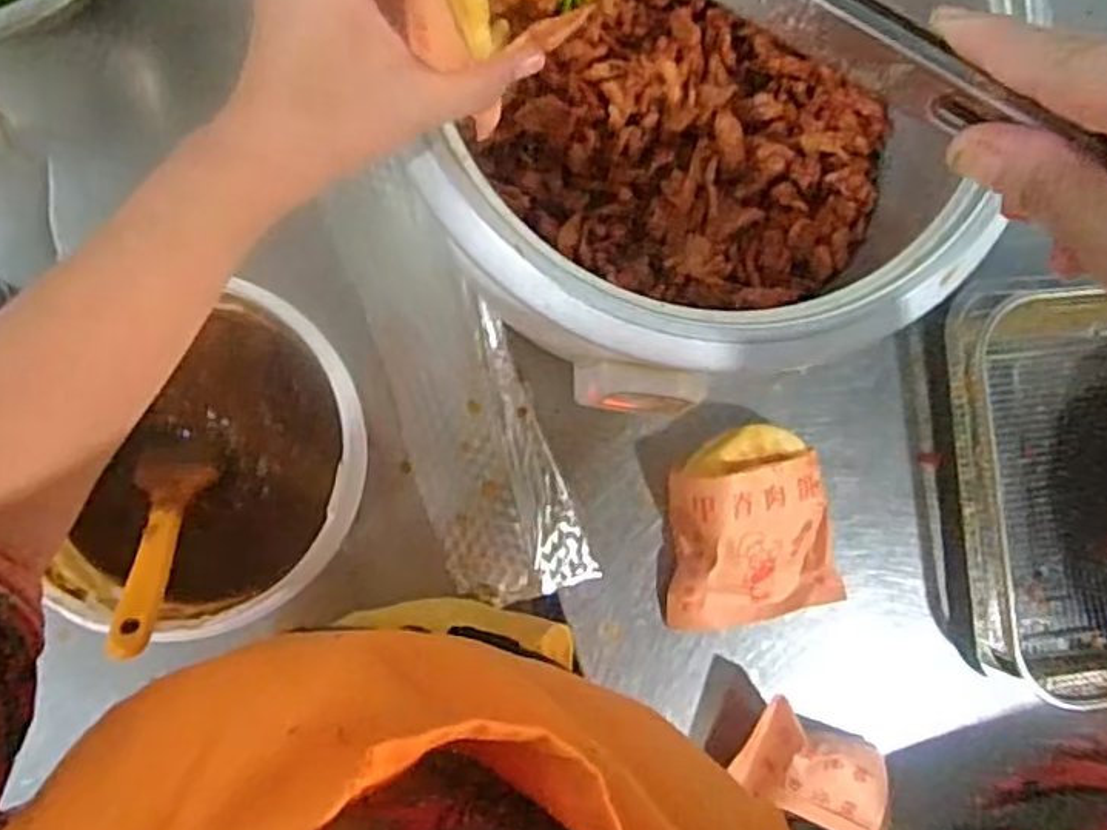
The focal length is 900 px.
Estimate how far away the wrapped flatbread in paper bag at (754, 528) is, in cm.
64.0
